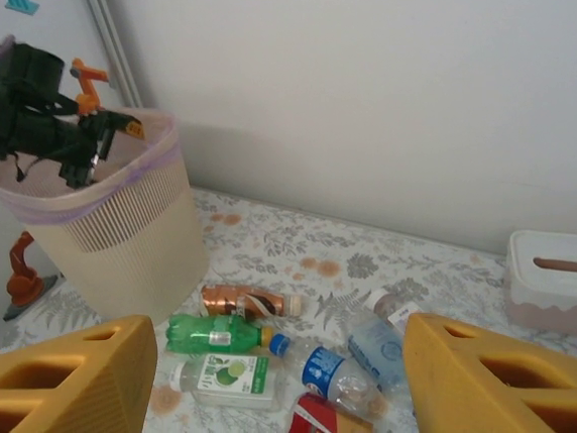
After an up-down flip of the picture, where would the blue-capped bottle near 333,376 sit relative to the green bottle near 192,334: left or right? right
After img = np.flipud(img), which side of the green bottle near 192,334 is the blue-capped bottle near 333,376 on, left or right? right
